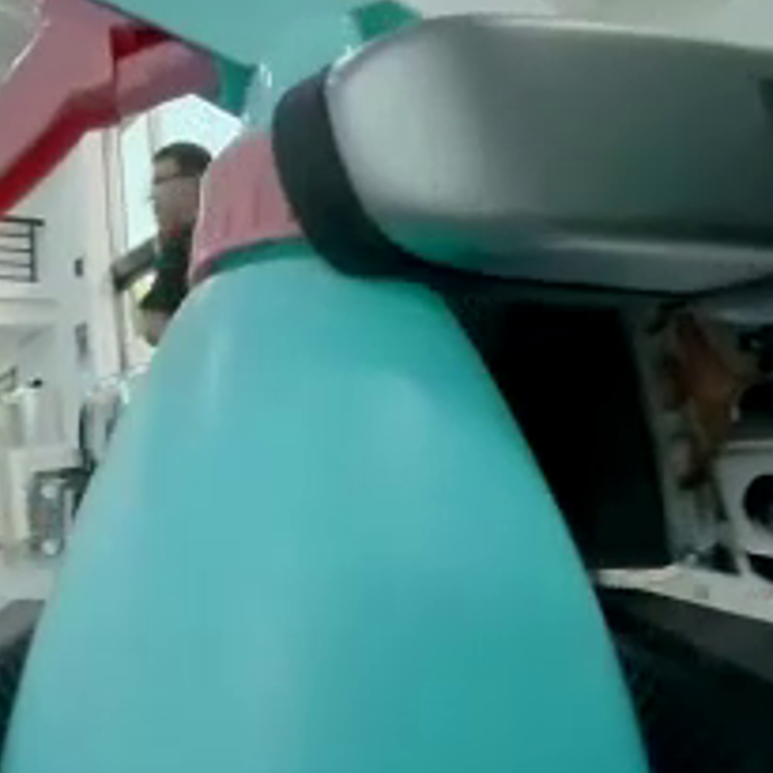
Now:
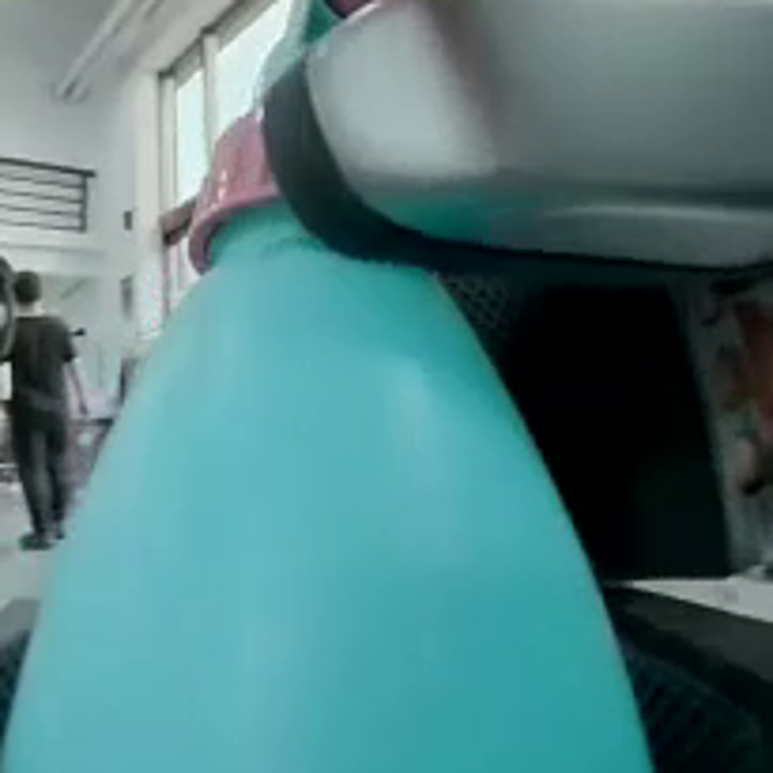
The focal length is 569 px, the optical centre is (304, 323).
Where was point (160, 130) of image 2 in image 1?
[106, 175]
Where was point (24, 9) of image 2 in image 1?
out of view
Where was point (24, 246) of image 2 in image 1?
out of view
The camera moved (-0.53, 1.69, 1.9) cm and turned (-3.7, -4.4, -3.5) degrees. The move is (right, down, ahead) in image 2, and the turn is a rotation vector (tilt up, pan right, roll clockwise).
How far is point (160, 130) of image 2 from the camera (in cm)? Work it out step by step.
In image 1: (106, 175)
Lens distortion: too large to triangulate
Depth: about 552.7 cm
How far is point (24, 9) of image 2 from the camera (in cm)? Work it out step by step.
In image 1: out of view, so can't triangulate
Depth: about 525.9 cm
